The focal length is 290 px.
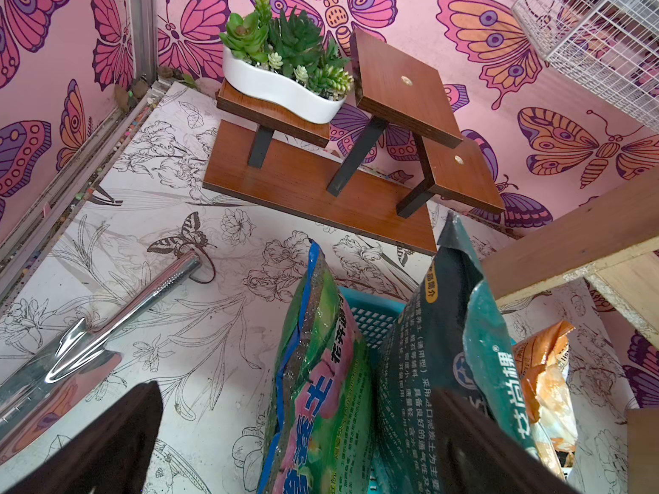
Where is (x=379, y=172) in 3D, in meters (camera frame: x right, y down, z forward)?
(0.112, -0.167, 0.691)

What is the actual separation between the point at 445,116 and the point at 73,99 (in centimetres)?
50.8

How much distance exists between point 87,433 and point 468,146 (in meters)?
0.601

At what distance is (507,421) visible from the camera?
15.6cm

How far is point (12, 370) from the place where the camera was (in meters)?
0.245

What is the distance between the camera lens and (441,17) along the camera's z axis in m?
0.461

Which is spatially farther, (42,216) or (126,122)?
(126,122)

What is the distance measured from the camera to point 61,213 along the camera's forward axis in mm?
337

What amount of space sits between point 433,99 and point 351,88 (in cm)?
12.4

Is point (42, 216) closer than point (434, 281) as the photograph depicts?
No

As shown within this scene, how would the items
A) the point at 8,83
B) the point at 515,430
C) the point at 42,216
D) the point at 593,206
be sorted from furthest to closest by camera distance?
the point at 593,206, the point at 42,216, the point at 8,83, the point at 515,430

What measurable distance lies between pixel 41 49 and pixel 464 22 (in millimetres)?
578

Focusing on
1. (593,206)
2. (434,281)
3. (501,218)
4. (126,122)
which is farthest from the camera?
(501,218)

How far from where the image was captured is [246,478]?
30.2 centimetres

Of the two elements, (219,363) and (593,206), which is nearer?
(219,363)

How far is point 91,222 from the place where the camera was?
1.093 feet

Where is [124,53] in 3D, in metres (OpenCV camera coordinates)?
(-0.349, -0.309, 0.439)

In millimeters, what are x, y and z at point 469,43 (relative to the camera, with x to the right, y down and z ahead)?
(225, -312, 490)

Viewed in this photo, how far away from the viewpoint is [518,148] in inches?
25.18

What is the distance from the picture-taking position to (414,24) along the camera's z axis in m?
0.467

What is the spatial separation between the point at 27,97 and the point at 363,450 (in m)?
0.497

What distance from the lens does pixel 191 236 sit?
0.388 m

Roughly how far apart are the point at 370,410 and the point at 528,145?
61.5cm
